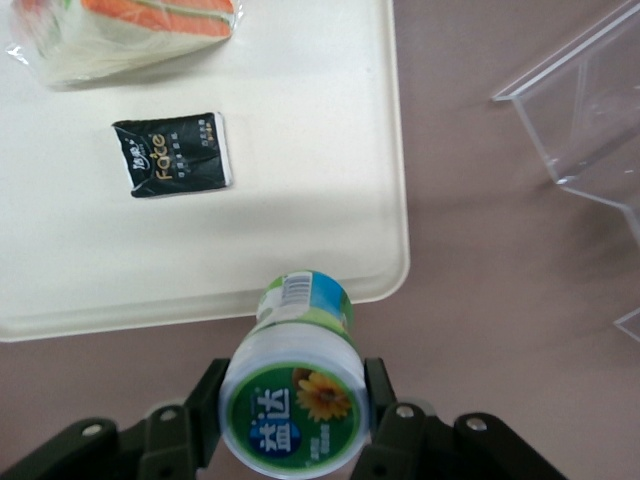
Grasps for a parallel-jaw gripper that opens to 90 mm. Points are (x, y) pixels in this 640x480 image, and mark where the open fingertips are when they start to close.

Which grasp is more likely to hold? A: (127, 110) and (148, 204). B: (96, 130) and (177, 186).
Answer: A

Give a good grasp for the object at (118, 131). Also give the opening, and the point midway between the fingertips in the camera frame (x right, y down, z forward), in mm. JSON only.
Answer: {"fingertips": [[171, 103], [191, 203]], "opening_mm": 76, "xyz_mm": [-109, -65, 293]}

